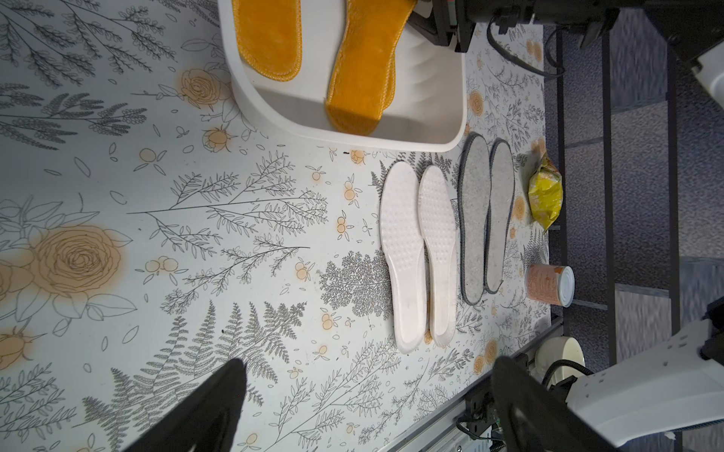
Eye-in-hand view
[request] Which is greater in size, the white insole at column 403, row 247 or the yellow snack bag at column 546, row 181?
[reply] white insole
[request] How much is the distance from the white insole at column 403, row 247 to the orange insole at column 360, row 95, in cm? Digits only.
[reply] 17.4
